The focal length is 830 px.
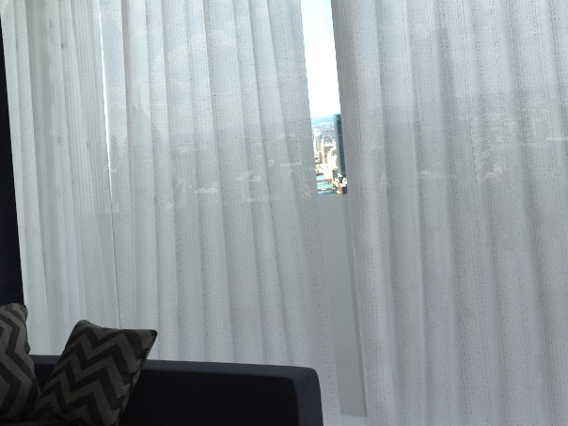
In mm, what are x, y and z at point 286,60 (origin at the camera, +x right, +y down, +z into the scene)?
(11, -638, 3453)

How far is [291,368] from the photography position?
2.88 meters

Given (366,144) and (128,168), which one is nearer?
(366,144)

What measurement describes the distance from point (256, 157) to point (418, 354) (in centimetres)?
104

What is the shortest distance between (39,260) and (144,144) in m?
0.91

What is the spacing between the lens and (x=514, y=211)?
3.01 meters

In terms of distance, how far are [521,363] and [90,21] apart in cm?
247

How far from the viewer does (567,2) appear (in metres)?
2.87

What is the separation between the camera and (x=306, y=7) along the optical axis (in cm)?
350

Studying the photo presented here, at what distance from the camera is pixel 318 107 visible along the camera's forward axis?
3.50 metres

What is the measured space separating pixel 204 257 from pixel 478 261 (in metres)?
1.21

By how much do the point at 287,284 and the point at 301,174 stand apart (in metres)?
0.46

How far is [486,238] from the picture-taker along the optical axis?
9.93 feet

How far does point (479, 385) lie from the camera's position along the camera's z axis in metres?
3.07

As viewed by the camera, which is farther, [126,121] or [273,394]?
[126,121]

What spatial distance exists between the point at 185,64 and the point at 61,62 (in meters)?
0.77

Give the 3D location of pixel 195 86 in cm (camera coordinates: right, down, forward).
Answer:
(-40, -56, 367)

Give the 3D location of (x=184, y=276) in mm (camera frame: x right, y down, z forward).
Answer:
(-445, 285, 3729)

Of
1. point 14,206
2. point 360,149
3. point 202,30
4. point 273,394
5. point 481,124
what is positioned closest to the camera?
point 273,394

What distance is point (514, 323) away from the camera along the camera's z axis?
118 inches

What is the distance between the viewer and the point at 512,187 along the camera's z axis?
9.87ft

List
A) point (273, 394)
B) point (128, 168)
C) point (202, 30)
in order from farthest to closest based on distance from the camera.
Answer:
point (128, 168)
point (202, 30)
point (273, 394)
